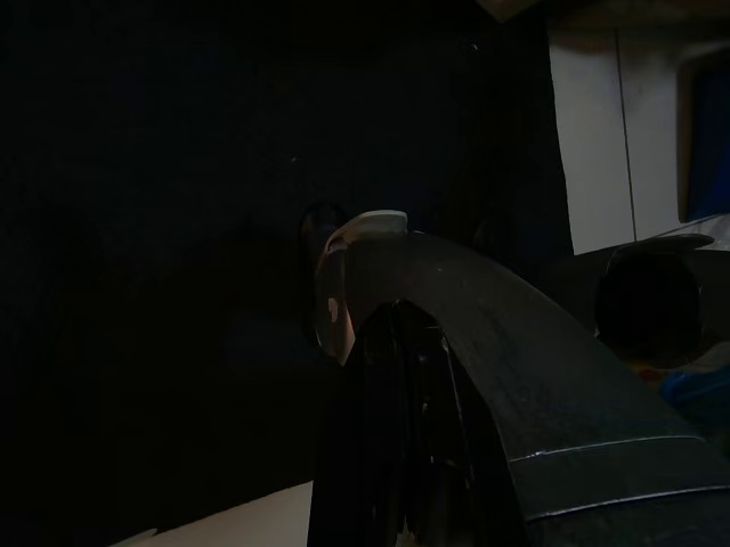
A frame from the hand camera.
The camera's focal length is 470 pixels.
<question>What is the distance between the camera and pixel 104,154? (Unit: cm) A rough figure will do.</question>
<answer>52</answer>
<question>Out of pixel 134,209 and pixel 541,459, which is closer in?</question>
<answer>pixel 541,459</answer>
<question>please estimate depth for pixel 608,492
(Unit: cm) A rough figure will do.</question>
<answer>9</answer>
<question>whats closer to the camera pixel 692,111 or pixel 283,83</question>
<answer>pixel 283,83</answer>
